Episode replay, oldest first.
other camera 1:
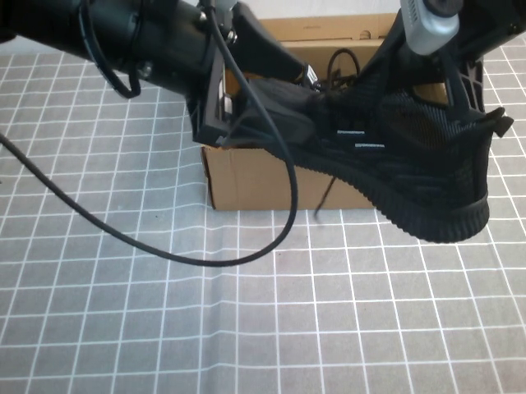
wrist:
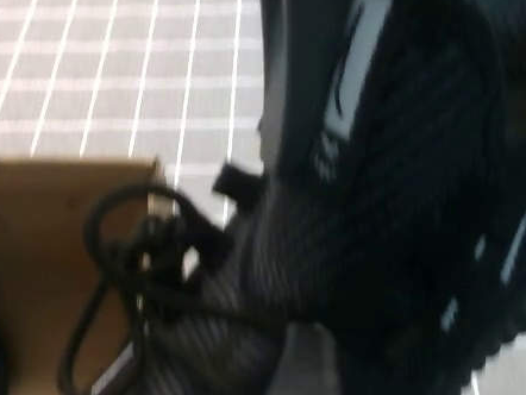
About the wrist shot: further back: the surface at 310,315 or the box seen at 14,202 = box seen at 14,202
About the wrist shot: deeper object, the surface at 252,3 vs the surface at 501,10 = surface at 252,3
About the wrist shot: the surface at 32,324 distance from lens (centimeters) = 46.2
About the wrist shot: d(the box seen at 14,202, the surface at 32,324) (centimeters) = 10.4
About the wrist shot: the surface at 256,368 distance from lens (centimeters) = 16.0
